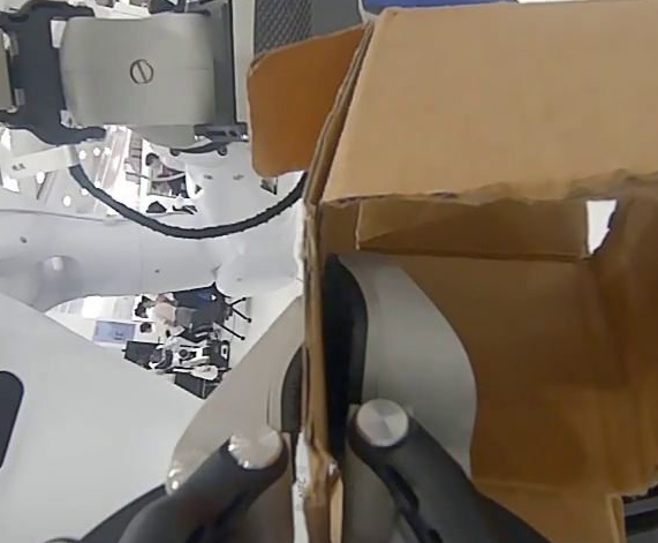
The spot at pixel (x=468, y=236) is at a depth of 0.180 m.
Between the spot at pixel (x=231, y=529) and the spot at pixel (x=388, y=97), the greater distance from the camera belongs to the spot at pixel (x=388, y=97).
A string stretched from the spot at pixel (x=388, y=97) to the spot at pixel (x=337, y=52) would measure 0.043 m.
The distance between the lens and the spot at pixel (x=54, y=407) is 0.353 m.
The spot at pixel (x=530, y=111) lies at a distance from the spot at pixel (x=231, y=529) of about 0.080 m.
Depth-wise, of the spot at pixel (x=257, y=464) and the spot at pixel (x=337, y=52), the nearer is the spot at pixel (x=257, y=464).
